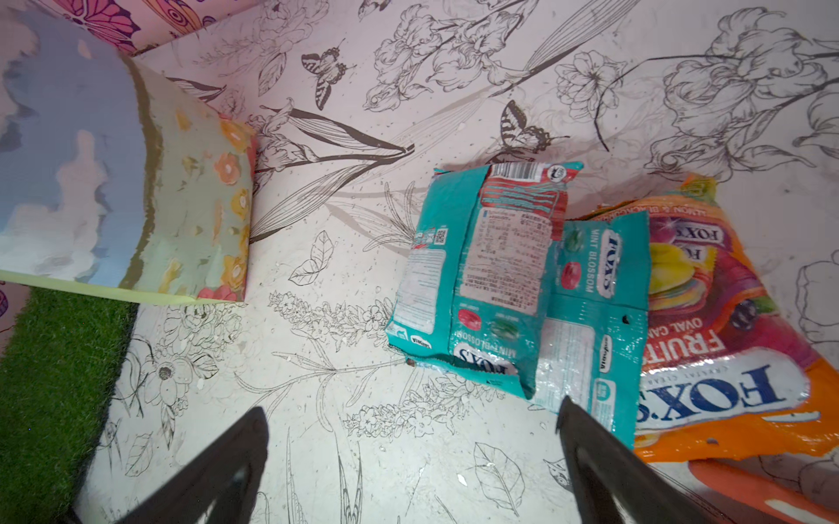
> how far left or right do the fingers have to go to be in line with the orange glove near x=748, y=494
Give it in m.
Should be 0.189 meters right.
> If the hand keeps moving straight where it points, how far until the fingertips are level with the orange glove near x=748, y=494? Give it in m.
About 0.027 meters along the axis.
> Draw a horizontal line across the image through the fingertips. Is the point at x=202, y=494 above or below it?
The point at x=202, y=494 appears below the fingertips in the image.
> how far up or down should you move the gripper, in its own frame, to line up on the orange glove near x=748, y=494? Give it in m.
It's 0.099 meters down in the gripper's frame.
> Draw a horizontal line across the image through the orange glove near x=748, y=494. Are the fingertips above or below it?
In the image, the fingertips are above the orange glove near x=748, y=494.
